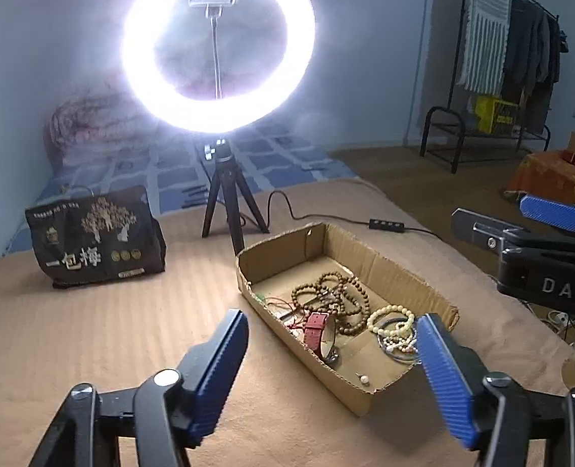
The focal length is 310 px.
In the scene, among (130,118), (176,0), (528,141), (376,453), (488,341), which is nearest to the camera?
(376,453)

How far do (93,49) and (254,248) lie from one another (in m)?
1.000

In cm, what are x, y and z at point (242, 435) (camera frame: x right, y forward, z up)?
(-5.2, 26.5, -20.2)

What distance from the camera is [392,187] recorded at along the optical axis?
1537 mm

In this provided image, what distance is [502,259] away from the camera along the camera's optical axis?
0.098 meters

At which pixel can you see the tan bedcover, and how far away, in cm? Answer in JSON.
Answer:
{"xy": [76, 347], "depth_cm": 33.9}

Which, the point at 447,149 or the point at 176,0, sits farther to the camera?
the point at 447,149

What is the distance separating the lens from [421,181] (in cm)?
161.2

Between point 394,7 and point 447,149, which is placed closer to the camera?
point 394,7

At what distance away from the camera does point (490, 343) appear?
1.113 ft

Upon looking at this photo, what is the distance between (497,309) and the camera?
1.282 ft

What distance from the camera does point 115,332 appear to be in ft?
1.218

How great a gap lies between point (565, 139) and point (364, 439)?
339.0cm

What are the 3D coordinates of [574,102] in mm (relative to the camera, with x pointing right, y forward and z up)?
(2715, 1834, 1321)

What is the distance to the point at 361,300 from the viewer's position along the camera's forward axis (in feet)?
1.375

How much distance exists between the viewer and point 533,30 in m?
1.274

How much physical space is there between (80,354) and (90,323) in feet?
0.183

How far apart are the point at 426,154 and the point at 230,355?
2.206 metres
